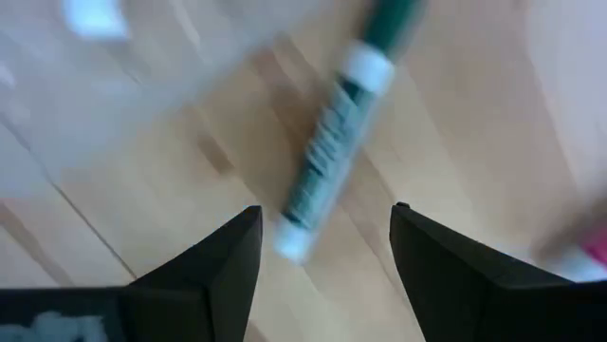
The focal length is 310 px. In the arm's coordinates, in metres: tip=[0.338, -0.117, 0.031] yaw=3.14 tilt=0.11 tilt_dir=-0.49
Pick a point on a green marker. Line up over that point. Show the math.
Green marker: pixel (339, 135)
Spot straight below the gripper: (332, 185)
Error right in the picture ≈ 0.002 m
Error up in the picture ≈ 0.023 m
Picture right, in the arm's axes = (cos(yaw), sin(yaw)) = (cos(3.14), sin(3.14)) = (-1.000, 0.002)
Picture up, in the arm's axes = (-sin(yaw), cos(yaw)) = (-0.002, -1.000)
Move = error right * picture right + error up * picture up = 0.002 * (-1.000, 0.002) + 0.023 * (-0.002, -1.000) = (-0.002, -0.023) m
New position = tip + move = (0.338, -0.117) + (-0.002, -0.023) = (0.336, -0.140) m
Length of the move = sqrt((-0.002)^2 + (-0.023)^2) = 0.023 m
Lined up before the move (within 0.02 m)? 0.023 >= 0.02, so no
